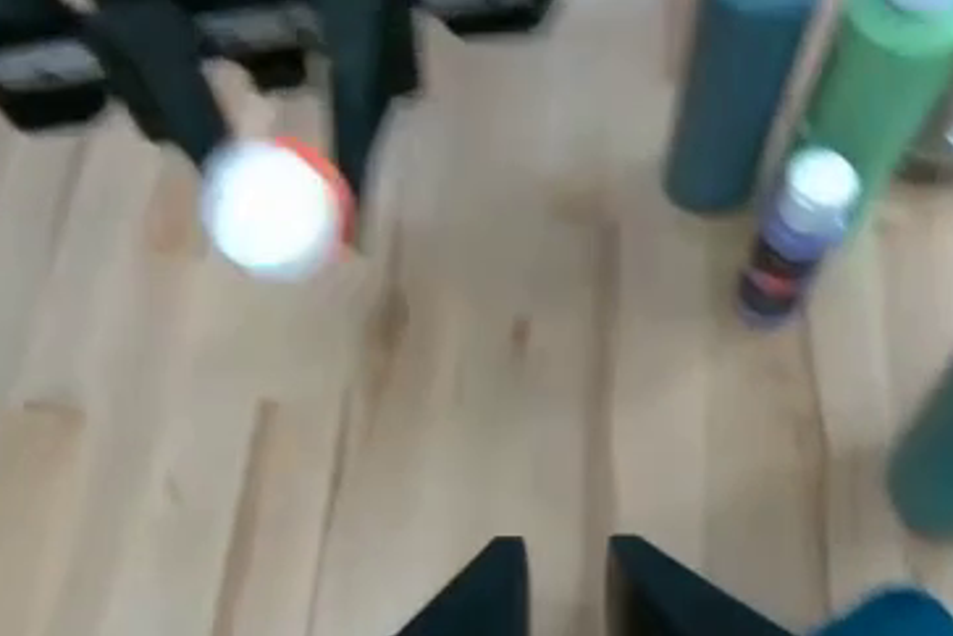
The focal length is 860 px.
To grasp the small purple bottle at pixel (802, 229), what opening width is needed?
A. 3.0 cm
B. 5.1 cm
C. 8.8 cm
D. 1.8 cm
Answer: A
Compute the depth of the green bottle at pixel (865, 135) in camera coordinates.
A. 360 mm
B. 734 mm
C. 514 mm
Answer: A
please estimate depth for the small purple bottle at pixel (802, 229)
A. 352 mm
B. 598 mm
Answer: A
